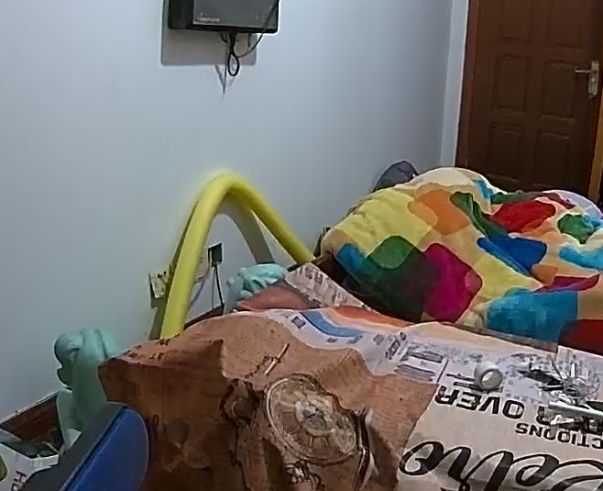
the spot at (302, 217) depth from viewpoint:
2.20 m
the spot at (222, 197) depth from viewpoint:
1.69 m
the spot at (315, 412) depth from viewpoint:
0.67 m
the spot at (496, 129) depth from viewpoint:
3.22 m
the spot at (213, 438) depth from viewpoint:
0.70 m
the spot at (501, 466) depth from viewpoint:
0.59 m
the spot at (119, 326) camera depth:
1.50 m
